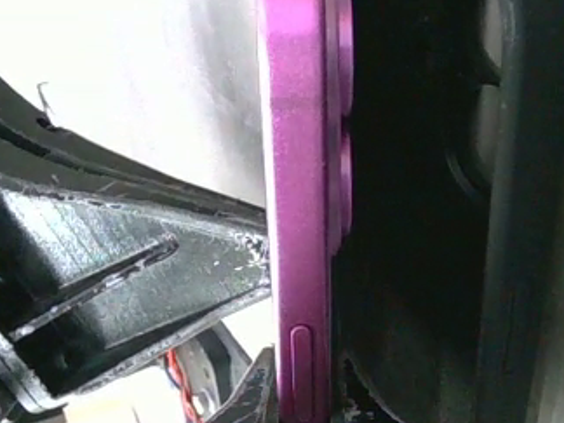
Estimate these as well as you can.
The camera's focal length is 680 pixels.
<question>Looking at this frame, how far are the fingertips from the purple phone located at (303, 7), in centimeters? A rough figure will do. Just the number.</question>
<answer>9</answer>
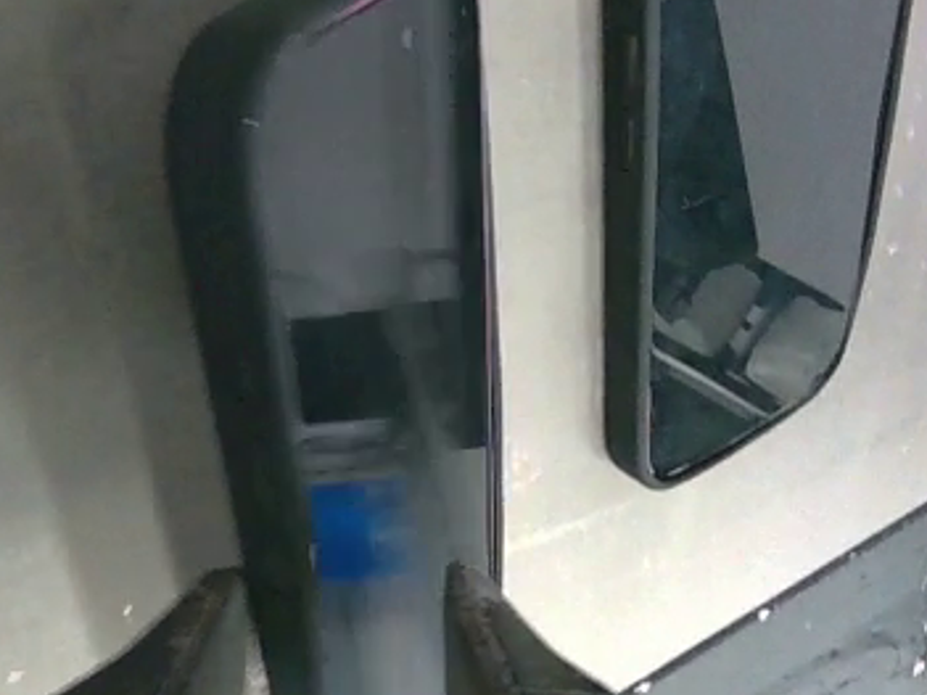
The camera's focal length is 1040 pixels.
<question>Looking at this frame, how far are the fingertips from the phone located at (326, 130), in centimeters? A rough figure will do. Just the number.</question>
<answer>6</answer>
